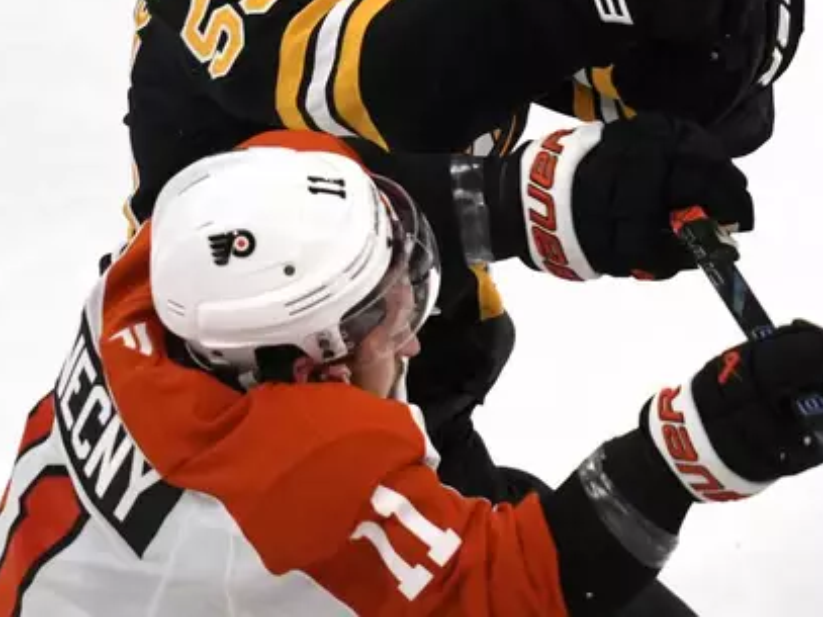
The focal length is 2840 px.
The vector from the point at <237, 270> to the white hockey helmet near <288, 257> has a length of 0.06 meters.
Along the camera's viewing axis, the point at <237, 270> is 3.03 meters out.
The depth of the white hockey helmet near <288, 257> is 3.03 meters.
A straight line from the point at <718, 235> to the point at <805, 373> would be 0.28 meters long.
